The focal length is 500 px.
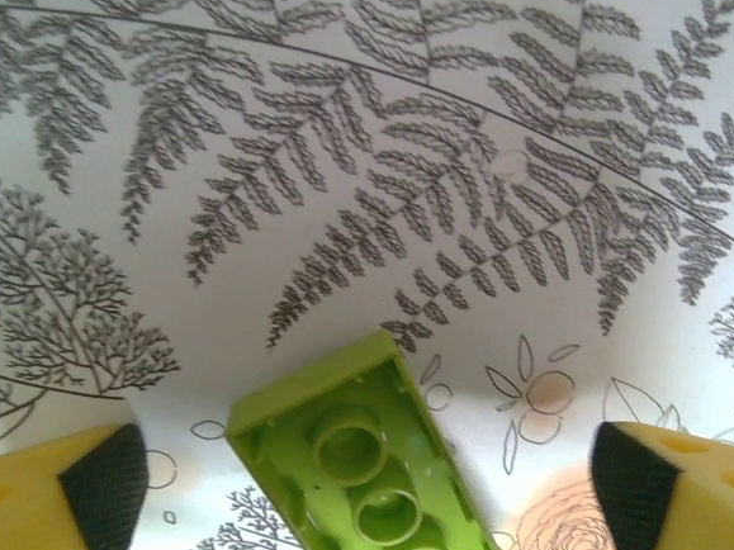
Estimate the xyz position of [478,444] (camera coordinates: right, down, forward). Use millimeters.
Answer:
(24, 36, 106)

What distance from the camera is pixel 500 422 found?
0.344 ft

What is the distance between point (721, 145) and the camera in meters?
0.094

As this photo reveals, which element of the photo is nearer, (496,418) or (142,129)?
(142,129)

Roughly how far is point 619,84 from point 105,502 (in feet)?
0.375

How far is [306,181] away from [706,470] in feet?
0.243

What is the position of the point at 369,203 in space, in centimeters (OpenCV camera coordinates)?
(0.0, -1.3, 8.7)

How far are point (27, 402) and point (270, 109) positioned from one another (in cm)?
6.8

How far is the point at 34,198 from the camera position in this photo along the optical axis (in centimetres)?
7.8

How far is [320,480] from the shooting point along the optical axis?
0.092 m

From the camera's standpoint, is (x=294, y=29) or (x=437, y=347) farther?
(x=437, y=347)

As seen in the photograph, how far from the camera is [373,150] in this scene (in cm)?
8.4

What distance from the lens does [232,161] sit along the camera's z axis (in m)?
0.081

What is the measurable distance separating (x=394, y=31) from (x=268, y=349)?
0.060 m

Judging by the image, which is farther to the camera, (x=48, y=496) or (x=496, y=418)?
(x=496, y=418)

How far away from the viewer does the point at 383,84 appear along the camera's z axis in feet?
0.268

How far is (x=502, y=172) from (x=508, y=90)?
0.046ft

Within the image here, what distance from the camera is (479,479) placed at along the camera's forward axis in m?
0.108

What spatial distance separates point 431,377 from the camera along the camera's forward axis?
99mm

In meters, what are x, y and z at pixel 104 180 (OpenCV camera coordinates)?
(-0.043, -0.015, 0.079)

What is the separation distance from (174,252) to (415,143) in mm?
46
